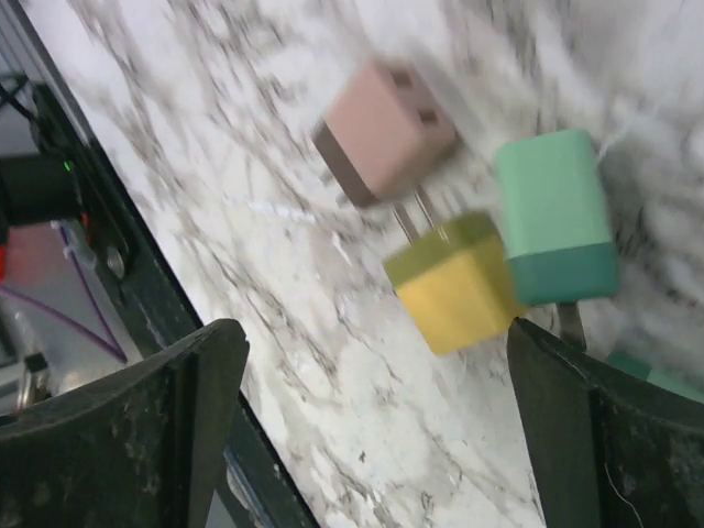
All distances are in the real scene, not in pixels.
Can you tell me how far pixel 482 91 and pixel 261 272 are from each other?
0.597ft

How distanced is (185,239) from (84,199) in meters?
0.15

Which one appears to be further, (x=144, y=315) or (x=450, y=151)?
(x=144, y=315)

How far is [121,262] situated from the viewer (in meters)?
0.44

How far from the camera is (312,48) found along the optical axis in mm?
223

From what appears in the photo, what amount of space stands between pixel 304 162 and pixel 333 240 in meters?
0.04

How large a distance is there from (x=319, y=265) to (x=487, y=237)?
0.376 feet

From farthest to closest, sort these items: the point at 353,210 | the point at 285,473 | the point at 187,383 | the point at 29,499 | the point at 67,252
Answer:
1. the point at 67,252
2. the point at 285,473
3. the point at 353,210
4. the point at 187,383
5. the point at 29,499

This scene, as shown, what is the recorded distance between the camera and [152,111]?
34.3 cm

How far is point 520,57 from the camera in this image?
0.16 metres

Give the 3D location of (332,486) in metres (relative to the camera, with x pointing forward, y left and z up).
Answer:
(0.316, 0.012, -0.148)

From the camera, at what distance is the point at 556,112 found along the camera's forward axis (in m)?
0.15

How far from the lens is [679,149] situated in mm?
132

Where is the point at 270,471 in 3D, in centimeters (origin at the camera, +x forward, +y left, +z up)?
(36.7, 6.2, -15.8)

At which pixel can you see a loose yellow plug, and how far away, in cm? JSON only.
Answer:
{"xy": [455, 284], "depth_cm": 16.9}

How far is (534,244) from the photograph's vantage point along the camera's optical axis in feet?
0.44

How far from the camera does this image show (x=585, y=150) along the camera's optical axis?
0.436 ft

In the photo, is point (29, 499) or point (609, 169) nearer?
point (29, 499)
